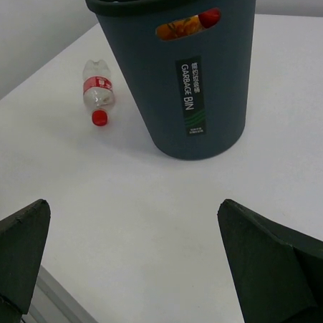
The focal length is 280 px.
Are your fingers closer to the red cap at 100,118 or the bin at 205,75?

The bin, it's closer.

